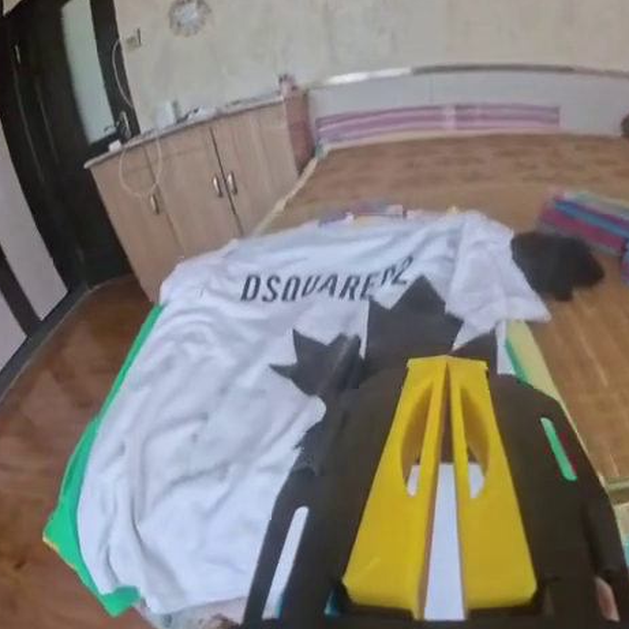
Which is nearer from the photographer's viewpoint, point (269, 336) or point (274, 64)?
point (269, 336)

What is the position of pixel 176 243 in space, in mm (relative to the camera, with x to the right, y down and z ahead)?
(-904, -454, 2491)

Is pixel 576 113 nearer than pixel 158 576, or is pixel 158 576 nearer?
pixel 158 576

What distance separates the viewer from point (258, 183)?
7.115 ft

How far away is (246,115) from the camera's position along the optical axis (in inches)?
77.89

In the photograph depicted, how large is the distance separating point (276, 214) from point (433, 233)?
0.90 meters

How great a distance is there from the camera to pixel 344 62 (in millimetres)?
2151

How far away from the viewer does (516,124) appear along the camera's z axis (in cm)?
207.6

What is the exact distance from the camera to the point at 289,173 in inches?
82.94

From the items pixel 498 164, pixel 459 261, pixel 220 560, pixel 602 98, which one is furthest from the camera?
pixel 602 98

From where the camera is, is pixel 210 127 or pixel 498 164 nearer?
pixel 498 164

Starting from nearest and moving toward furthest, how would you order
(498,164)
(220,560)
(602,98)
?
(220,560)
(498,164)
(602,98)

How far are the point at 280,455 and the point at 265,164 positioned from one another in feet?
6.47

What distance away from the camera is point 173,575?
1.312ft

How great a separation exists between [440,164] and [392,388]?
1795 mm

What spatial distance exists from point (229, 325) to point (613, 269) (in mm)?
806

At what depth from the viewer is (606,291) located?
61.5 centimetres

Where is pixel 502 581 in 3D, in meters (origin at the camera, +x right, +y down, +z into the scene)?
(0.029, 0.047, 0.051)

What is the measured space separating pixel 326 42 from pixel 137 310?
2170 millimetres

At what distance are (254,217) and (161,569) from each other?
2077mm

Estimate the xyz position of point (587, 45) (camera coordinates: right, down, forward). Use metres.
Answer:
(1.495, -1.767, 1.661)

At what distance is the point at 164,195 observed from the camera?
7.605 feet

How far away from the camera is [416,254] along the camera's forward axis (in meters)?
0.67
